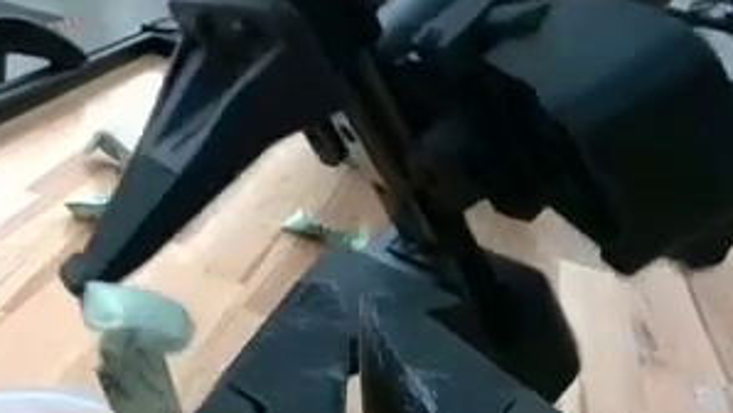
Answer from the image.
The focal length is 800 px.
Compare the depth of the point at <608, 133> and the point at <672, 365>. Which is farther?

the point at <672, 365>

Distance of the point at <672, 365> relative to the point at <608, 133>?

34.0 centimetres

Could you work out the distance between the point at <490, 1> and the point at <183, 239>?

31.9 centimetres

